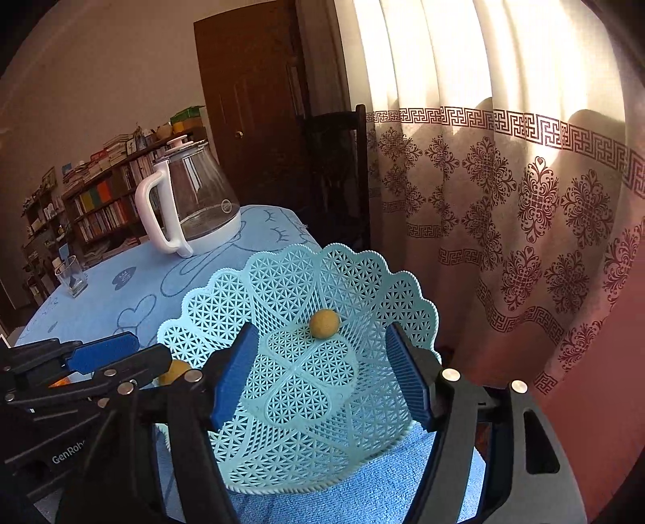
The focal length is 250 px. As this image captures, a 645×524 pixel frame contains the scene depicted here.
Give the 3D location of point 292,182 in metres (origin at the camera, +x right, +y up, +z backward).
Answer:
(-0.221, 0.667, -1.941)

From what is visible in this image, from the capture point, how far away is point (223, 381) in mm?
73

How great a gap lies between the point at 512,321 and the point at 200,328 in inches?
22.18

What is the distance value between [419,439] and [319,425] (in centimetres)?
7.0

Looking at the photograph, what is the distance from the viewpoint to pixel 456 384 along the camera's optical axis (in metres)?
0.07

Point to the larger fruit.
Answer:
(175, 370)

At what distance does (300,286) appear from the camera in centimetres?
24.9

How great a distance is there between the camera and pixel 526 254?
33.1 cm

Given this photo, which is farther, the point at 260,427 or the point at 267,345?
the point at 267,345

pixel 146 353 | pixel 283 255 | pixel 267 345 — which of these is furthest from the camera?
pixel 283 255

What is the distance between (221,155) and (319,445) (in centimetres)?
203.8

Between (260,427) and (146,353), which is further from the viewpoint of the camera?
(260,427)

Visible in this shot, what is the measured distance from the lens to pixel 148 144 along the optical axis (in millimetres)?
1406

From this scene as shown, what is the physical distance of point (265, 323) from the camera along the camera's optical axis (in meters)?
0.24

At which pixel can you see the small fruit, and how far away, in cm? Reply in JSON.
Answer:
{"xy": [324, 322], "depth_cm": 20.6}

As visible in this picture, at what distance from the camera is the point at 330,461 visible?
4.09 inches

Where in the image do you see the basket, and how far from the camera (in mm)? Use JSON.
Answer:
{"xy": [281, 282], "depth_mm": 251}

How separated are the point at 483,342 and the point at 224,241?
24.12 inches

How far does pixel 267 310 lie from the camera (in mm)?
242

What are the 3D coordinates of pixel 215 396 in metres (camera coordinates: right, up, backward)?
(-0.034, -0.043, -0.067)
